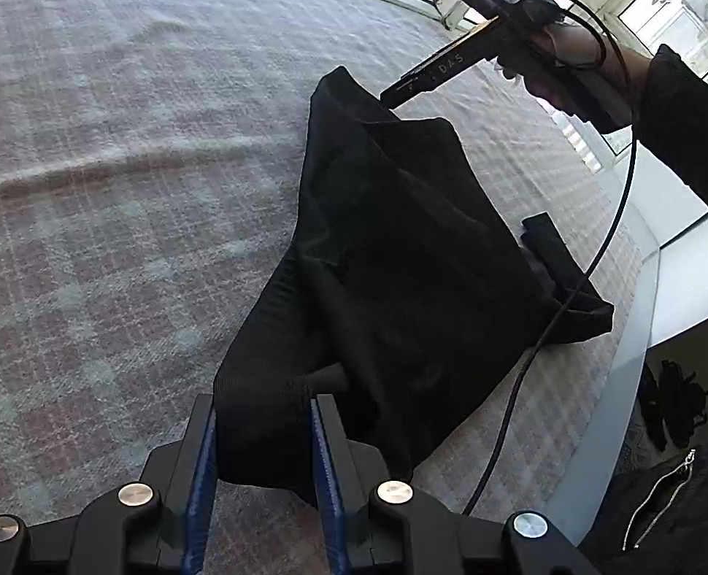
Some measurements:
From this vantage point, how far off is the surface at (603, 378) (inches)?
18

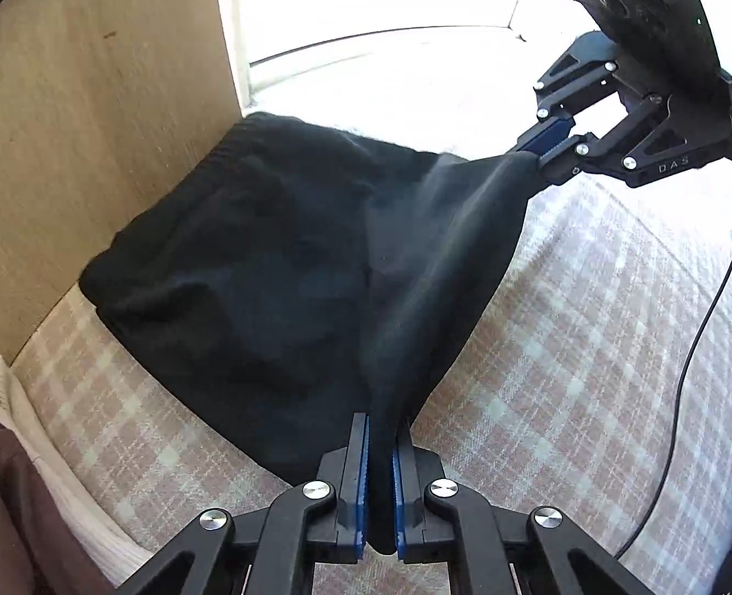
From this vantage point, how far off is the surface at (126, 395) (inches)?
6

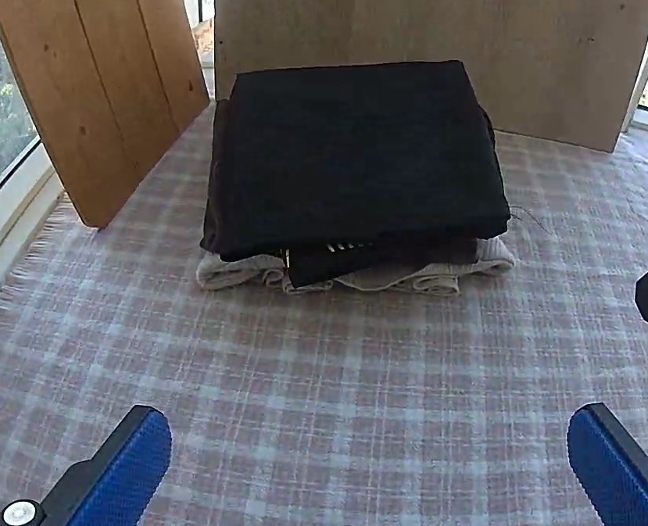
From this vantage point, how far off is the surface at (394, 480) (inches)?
10

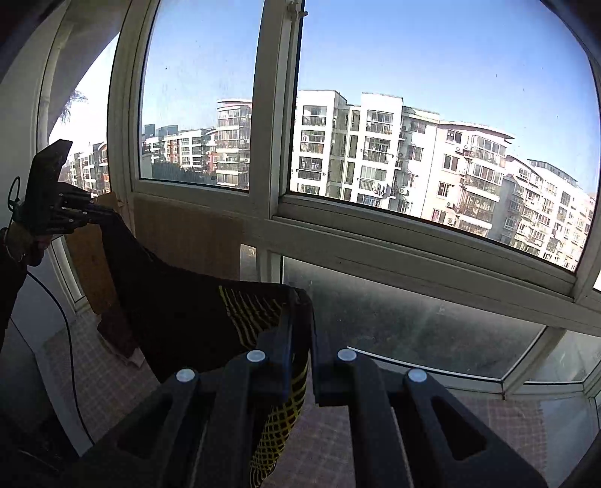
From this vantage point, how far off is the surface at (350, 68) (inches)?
13

